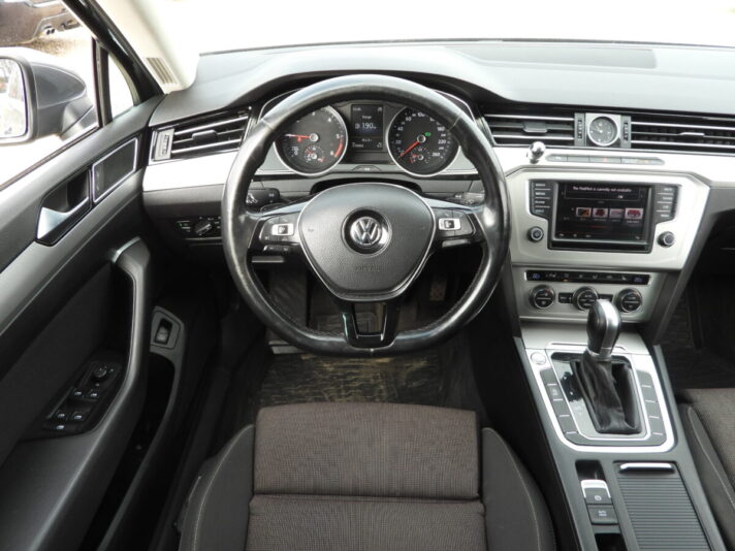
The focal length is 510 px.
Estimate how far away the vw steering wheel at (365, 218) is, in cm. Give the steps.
Edge pixels: (221, 214), (510, 214)
Actual span ≈ 38.6 cm
Span in the image = 510 - 221 = 289 px
Depth = focal length * actual span / span in the image = 510 * 38.6 / 289 = 68.1 cm
